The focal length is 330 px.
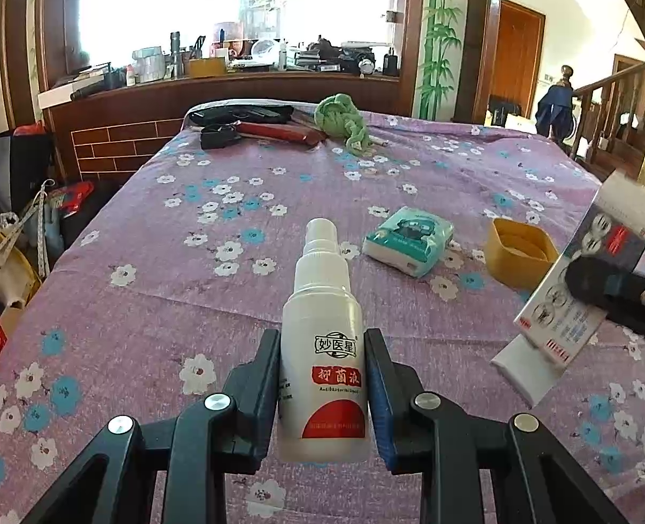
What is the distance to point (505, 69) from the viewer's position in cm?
355.4

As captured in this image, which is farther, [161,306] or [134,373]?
[161,306]

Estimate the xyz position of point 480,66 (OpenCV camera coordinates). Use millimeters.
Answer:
(487, -596, 792)

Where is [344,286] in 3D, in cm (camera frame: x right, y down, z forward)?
(0.8, 0.9, 12.3)

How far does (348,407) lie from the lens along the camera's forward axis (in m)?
0.093

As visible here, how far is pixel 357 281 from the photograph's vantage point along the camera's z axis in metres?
0.244

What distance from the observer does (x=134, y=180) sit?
1.226 feet

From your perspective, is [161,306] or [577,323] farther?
[161,306]

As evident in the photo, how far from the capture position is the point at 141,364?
16.9 cm

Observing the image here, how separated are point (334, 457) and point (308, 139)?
46.8cm

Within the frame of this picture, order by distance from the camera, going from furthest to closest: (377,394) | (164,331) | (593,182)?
(593,182), (164,331), (377,394)

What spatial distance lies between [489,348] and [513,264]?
3.24 inches

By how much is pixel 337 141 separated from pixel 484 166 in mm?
255

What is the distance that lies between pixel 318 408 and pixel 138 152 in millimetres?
1032

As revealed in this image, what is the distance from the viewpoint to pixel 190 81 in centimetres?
74.1

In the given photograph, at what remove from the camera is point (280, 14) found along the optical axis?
0.797m

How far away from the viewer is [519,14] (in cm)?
302.5

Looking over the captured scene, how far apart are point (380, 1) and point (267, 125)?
2.332ft

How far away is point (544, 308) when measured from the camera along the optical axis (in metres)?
0.120

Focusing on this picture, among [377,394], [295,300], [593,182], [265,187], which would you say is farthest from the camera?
[593,182]

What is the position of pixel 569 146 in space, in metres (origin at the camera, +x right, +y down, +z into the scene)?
(2.458, -1.131, 2.434)

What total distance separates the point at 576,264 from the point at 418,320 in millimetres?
120
